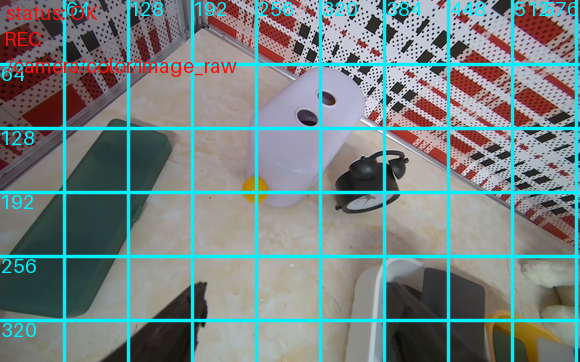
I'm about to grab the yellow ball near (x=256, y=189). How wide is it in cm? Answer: ~3.0 centimetres
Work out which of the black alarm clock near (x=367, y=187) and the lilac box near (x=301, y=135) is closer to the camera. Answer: the lilac box
